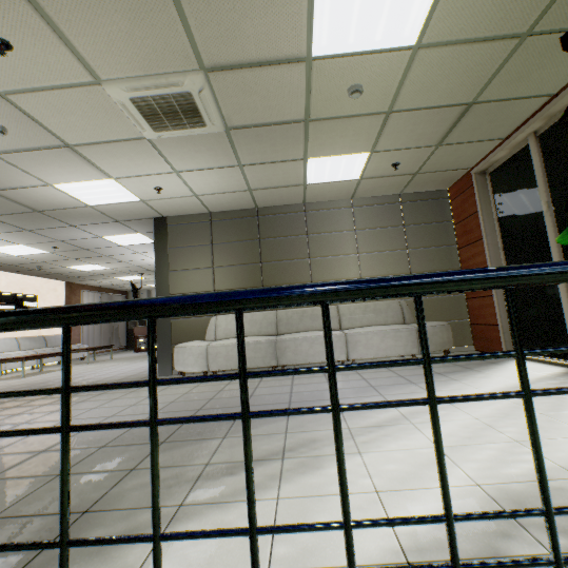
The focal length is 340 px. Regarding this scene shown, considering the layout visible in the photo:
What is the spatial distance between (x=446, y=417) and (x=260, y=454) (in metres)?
1.54

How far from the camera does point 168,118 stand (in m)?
3.71

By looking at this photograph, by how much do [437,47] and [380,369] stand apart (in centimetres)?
425

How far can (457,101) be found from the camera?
3.93m

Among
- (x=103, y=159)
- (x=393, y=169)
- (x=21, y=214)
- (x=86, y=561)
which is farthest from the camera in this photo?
(x=21, y=214)

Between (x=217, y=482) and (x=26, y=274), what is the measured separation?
13436 mm

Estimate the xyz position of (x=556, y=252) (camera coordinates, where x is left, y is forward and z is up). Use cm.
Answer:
(-358, 440, 42)

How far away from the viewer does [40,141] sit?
4.05m

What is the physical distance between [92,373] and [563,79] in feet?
33.7

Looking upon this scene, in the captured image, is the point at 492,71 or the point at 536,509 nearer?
the point at 536,509

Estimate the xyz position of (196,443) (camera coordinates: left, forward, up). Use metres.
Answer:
(0.68, 2.70, -1.24)

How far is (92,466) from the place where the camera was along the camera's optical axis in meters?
2.41

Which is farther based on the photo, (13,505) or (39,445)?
(39,445)

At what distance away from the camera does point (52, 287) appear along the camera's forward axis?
13.4 meters

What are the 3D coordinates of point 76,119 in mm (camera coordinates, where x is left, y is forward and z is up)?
(2312, 3684, 1839)

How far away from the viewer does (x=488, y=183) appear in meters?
5.78

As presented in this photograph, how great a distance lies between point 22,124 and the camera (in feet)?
12.1

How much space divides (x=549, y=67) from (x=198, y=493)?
5.01 meters

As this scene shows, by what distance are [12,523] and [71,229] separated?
7049 mm

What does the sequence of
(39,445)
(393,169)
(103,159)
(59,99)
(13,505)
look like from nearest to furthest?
(13,505), (39,445), (59,99), (103,159), (393,169)

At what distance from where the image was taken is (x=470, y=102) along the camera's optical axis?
4.00m

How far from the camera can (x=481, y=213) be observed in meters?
5.80

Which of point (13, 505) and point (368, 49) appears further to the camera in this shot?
point (368, 49)
